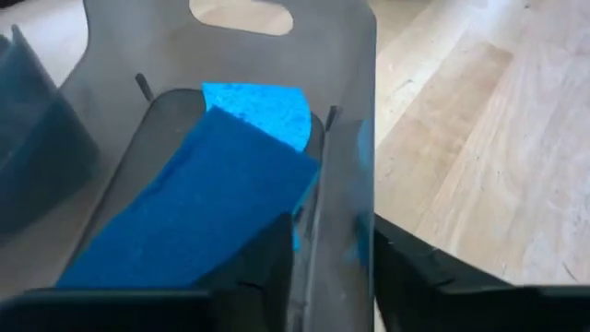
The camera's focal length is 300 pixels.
Say whether the surface at (451,16) is located less than 500 millimetres from the camera that shot this. Write 1 for yes and 0 for no.
1

In three-dimensional space, how far apart are the surface at (24,277) and the surface at (451,16) in millimeters?
roughly 381 millimetres

Distance from the surface at (563,48) to the surface at (280,142) in millimeters?
roughly 314 millimetres

Depth estimate for the surface at (31,32), please. Report lengths in millimeters.
roughly 231 millimetres

what depth is the surface at (563,48) at
Report lengths in millimeters.
roughly 284 millimetres

how far is it the surface at (31,32) to the surface at (158,269)
Report lengths in millimeters.
roughly 241 millimetres

Depth-wise, how much farther is the surface at (162,89) than the surface at (280,142) in millimeters?
roughly 65 millimetres

Would the surface at (24,277) be farther from the viewpoint than the surface at (158,269)? Write 1 for yes and 0 for no.
1

